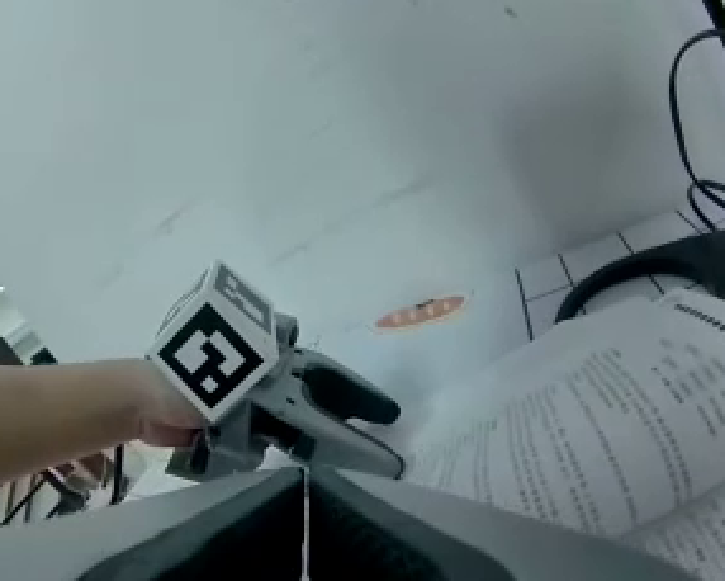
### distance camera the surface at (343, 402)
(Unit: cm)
33.2 centimetres.

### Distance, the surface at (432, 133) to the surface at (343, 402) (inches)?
11.9 inches.

